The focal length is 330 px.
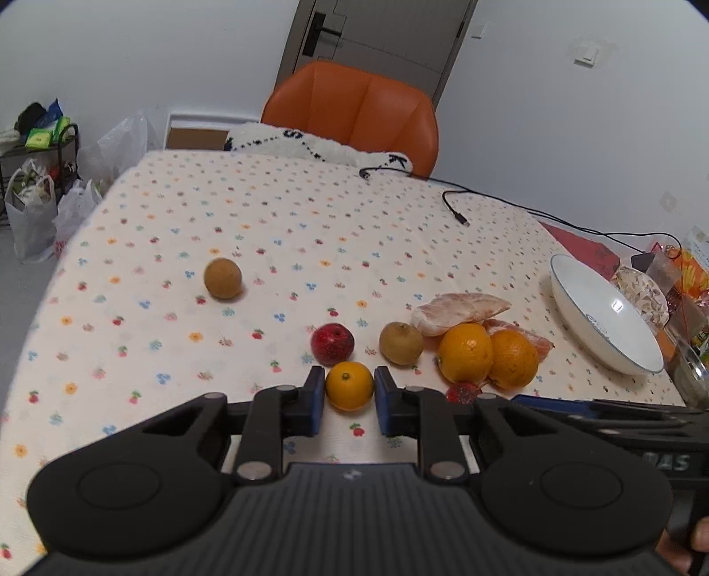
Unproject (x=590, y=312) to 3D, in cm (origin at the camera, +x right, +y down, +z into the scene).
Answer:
(31.4, 2.1, 35.3)

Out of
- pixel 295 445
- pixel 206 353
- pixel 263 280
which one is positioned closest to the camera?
pixel 295 445

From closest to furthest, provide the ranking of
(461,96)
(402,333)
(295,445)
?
(295,445), (402,333), (461,96)

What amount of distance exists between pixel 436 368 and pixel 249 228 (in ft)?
0.631

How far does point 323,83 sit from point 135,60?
106.2 cm

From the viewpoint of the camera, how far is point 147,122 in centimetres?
108.1

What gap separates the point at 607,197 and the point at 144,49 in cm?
194.7

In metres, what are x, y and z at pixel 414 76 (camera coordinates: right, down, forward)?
(0.332, -1.167, 1.450)

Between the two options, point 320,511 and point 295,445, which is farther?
point 295,445

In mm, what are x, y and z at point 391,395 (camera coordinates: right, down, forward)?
(14, 36, 116)

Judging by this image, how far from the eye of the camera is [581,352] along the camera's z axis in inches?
11.23

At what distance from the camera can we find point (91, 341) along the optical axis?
0.472 feet

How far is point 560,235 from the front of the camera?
623mm

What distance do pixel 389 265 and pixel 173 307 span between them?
7.25 inches

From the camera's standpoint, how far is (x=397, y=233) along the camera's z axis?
1.137 feet

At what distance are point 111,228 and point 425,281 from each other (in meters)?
0.279

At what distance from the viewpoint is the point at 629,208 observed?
72.8cm

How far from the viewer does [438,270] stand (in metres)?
0.312

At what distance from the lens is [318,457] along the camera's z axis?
0.474ft

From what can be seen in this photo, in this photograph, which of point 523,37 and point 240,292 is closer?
point 240,292

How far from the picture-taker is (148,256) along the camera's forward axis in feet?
0.689

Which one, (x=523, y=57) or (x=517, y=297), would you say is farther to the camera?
(x=523, y=57)

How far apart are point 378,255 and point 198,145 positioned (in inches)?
55.42
